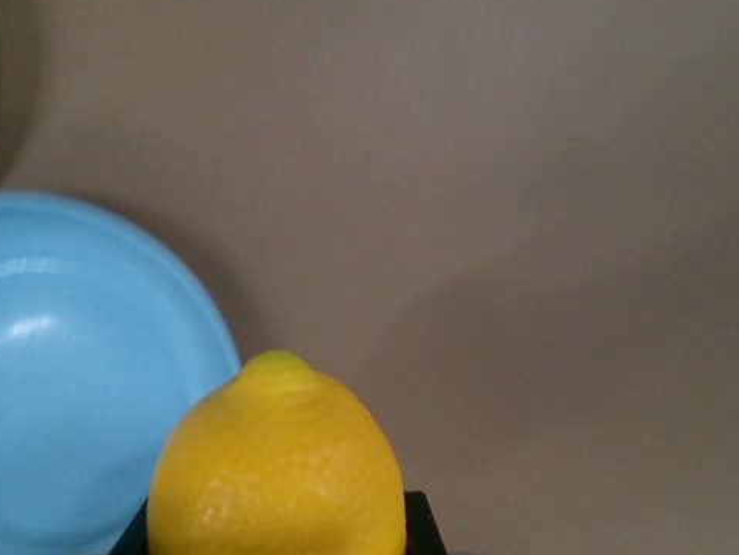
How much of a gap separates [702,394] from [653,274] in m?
0.067

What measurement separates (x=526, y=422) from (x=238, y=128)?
0.655 feet

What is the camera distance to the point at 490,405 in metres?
0.297

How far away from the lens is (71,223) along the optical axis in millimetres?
249

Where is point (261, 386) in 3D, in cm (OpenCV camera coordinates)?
(-2.4, 2.4, 12.8)

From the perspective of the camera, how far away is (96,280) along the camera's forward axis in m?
0.260

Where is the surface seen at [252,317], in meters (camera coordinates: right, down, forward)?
(-0.056, 0.019, 0.282)

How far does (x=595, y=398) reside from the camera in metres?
0.302

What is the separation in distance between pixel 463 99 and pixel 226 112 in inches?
4.39

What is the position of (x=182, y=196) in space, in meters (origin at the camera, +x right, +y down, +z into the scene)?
(-0.088, -0.038, 0.276)

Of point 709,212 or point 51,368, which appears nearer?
point 51,368

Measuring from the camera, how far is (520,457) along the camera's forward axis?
0.985 feet

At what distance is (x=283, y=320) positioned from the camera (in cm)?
28.4

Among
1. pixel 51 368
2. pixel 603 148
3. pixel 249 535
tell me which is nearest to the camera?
pixel 249 535

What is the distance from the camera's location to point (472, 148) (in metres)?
0.289

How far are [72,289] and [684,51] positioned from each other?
0.308 meters

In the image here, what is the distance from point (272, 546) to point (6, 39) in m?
0.269

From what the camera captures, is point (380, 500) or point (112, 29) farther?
point (112, 29)

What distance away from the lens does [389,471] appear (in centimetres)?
12.8

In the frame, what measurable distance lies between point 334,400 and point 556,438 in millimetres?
205

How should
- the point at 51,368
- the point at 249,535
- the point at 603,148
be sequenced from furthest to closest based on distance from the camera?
the point at 603,148 > the point at 51,368 > the point at 249,535

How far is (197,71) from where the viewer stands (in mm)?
274
